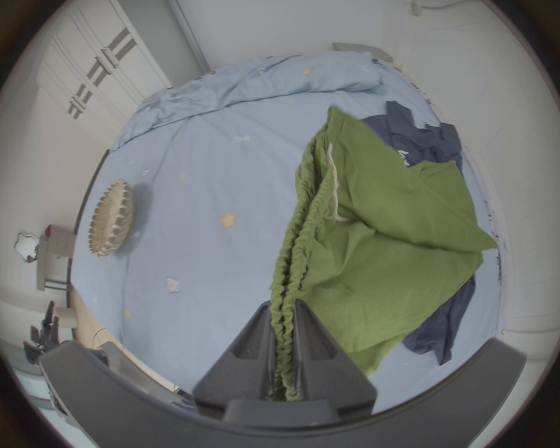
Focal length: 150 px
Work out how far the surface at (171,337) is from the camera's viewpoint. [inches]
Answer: Around 9.7 inches.
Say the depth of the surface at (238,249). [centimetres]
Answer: Around 28.6 centimetres.
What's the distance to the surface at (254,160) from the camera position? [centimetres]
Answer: Around 34.9 centimetres.
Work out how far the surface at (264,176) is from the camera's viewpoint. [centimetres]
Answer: Around 33.0 centimetres.
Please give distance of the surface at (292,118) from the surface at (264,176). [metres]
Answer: Around 0.217 metres.
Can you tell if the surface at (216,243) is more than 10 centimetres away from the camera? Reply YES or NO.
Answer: YES.
